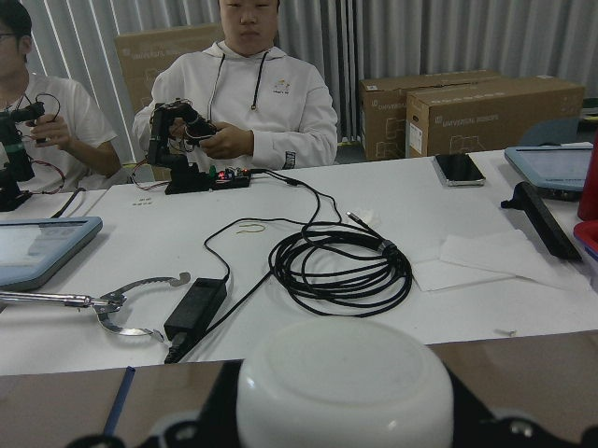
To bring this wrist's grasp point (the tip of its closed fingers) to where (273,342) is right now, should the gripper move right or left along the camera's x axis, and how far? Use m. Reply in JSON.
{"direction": "left", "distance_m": 0.020}

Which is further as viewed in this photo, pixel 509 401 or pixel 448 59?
pixel 448 59

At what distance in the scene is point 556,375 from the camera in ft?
1.289

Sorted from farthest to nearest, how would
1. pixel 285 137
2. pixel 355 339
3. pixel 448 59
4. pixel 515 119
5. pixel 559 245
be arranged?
pixel 448 59 > pixel 515 119 > pixel 285 137 > pixel 559 245 > pixel 355 339

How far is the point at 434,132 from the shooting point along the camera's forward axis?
7.957ft

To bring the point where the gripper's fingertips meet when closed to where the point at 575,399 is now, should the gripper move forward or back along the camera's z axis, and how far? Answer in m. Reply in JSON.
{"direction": "forward", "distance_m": 0.210}

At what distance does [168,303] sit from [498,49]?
10.391 feet

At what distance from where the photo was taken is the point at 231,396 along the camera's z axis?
129 mm

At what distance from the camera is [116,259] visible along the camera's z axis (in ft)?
2.552

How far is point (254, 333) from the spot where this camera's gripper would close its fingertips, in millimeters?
440

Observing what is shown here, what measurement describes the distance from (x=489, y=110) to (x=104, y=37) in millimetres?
2501

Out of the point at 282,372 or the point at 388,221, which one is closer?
the point at 282,372

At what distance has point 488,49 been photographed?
3.043 metres

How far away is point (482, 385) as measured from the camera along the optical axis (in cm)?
39.1

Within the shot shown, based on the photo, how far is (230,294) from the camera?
66.1 centimetres

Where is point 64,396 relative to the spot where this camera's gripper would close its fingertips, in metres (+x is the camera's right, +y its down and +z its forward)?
(-0.243, 0.111, 0.263)

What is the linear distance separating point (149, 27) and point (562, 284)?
301.3 cm

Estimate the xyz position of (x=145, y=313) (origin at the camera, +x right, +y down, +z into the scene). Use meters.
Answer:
(-0.229, 0.131, 0.641)

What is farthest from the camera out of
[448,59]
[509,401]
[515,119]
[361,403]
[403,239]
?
[448,59]

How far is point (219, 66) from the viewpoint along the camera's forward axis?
1.307 meters

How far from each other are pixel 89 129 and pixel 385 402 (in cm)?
150.6

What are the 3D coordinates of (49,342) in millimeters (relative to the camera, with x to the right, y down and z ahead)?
(-351, 165, 605)

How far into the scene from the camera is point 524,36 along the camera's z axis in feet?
9.854

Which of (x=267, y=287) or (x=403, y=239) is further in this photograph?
(x=403, y=239)

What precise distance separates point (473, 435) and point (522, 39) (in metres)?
3.527

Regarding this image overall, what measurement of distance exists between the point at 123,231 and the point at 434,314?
61.4cm

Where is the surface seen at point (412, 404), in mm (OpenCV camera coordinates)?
(27, 43, 104)
